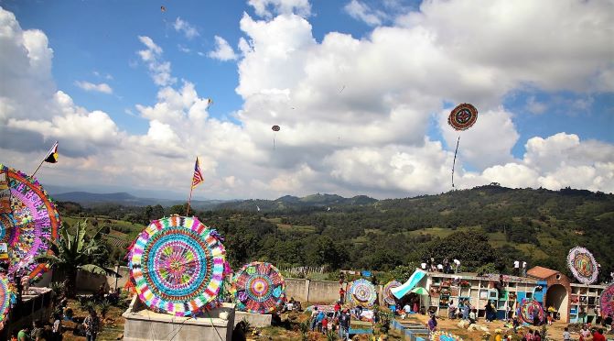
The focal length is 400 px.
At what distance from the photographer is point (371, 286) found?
96.8ft

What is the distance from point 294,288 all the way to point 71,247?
16889 millimetres

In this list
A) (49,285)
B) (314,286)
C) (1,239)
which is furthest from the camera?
(314,286)

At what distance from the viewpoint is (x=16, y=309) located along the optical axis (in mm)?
14898

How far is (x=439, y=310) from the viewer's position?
93.5ft

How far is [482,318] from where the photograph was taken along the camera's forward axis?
2853 centimetres

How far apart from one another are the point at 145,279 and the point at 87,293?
16.8 m

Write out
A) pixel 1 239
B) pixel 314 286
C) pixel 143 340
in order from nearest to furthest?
pixel 143 340 < pixel 1 239 < pixel 314 286

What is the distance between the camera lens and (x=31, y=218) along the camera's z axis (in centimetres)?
1722

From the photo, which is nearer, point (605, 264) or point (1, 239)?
point (1, 239)

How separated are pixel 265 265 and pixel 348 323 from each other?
6006 millimetres

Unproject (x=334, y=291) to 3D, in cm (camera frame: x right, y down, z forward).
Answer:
(232, 1016, 3397)

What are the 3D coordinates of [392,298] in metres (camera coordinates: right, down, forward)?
(6.61, 9.91, 31.23)

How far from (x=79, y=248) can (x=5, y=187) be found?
28.3ft

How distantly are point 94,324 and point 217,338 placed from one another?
5.85 meters

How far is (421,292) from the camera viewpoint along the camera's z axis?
2791 cm

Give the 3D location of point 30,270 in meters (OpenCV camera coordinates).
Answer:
(-12.02, 4.36, 17.50)

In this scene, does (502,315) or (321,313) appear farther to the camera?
(502,315)

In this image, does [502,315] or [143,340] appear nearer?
[143,340]

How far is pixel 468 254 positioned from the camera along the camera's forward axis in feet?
219

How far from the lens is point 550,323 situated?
28.0 metres

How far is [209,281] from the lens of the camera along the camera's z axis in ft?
44.7

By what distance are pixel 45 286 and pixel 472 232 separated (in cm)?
6809
